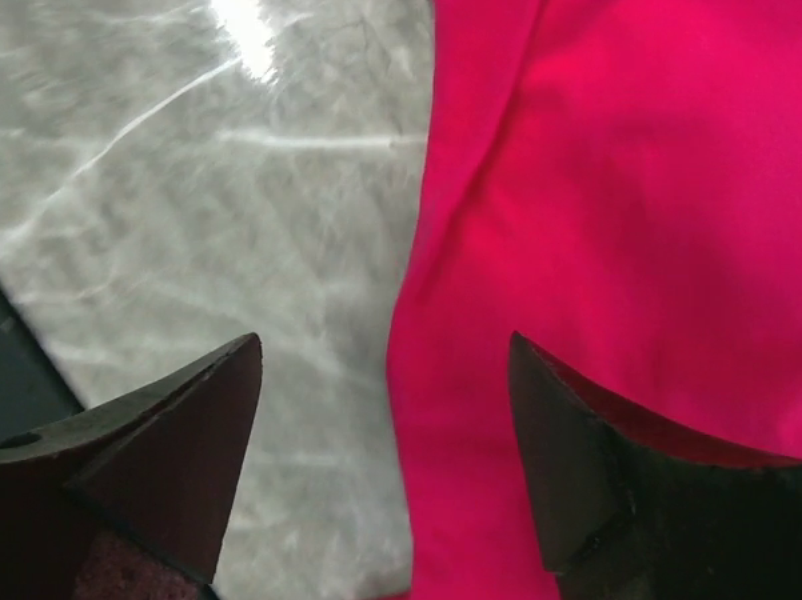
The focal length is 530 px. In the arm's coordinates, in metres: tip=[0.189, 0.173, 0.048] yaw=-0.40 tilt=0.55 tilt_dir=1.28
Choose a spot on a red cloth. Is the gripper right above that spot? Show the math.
Red cloth: at (619, 191)
Spot straight below the gripper: (393, 301)
Offset right in the picture ≈ 0.072 m
Offset up in the picture ≈ 0.039 m
Picture right, in the arm's axes = (cos(yaw), sin(yaw)) = (cos(-0.40), sin(-0.40)) = (0.921, -0.389)
Picture up, in the arm's axes = (-sin(yaw), cos(yaw)) = (0.389, 0.921)
Move = offset right × picture right + offset up × picture up = 0.072 × (0.921, -0.389) + 0.039 × (0.389, 0.921) = (0.081, 0.008) m
New position = tip + move = (0.189, 0.173) + (0.081, 0.008) = (0.270, 0.181) m
Length of the move = √(0.081² + 0.008²) = 0.081 m
Lined up (within 0.02 m)? 0.081 ≥ 0.02, so no
